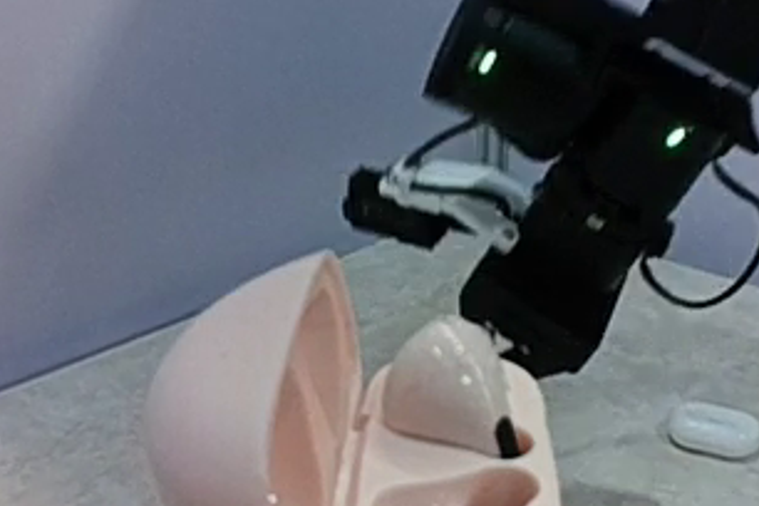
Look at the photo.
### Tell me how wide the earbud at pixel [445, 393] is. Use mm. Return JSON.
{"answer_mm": 13}

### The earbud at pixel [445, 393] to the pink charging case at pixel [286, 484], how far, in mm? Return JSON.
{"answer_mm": 23}

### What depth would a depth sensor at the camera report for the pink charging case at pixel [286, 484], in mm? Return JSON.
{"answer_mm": 68}

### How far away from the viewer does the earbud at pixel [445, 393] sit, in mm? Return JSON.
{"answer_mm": 86}

